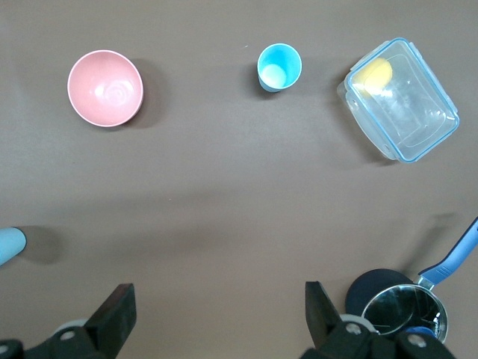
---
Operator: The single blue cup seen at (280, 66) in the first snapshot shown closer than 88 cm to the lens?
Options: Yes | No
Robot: Yes
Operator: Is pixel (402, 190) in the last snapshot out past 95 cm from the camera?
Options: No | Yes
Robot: No
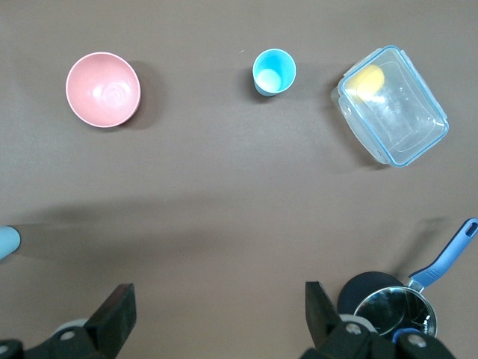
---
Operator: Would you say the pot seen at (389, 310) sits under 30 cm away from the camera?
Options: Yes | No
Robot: No
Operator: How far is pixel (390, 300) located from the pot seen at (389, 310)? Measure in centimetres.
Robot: 2.4 cm
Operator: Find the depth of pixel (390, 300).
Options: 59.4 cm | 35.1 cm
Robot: 59.4 cm
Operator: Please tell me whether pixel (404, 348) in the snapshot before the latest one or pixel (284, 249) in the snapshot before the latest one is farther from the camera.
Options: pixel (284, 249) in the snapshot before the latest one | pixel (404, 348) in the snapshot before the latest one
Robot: pixel (284, 249) in the snapshot before the latest one
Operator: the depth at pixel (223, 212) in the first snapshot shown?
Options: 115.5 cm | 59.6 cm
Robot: 59.6 cm
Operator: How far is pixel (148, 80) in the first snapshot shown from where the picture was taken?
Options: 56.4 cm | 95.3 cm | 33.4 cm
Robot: 56.4 cm
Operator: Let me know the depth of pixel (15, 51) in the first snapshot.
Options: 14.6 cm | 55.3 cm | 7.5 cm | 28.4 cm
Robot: 55.3 cm
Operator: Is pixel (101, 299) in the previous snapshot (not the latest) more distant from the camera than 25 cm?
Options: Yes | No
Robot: Yes
